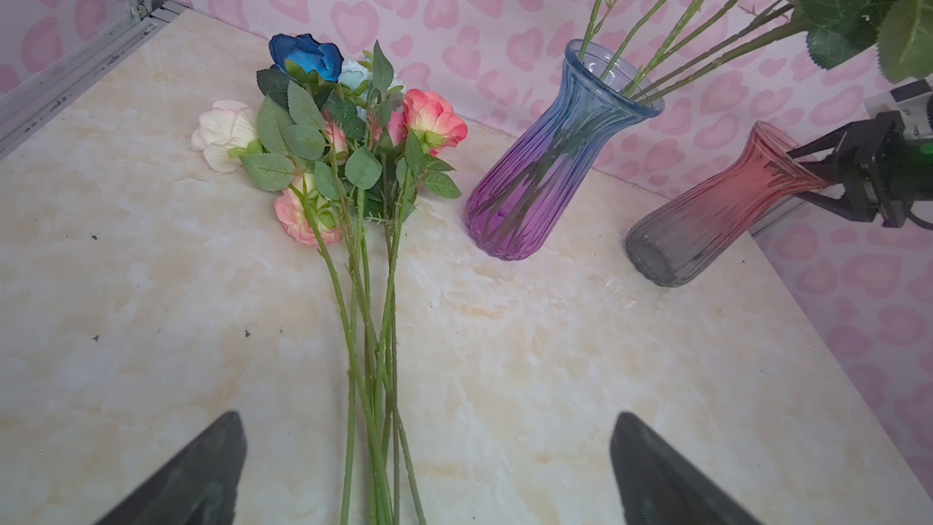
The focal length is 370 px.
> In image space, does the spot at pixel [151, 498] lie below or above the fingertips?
Below
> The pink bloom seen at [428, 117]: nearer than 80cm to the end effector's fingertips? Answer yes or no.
Yes
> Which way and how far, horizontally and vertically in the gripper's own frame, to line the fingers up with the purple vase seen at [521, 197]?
Right by 11.0cm / down by 7.1cm
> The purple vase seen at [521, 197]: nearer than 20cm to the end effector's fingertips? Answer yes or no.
No
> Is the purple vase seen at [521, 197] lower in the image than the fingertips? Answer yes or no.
No
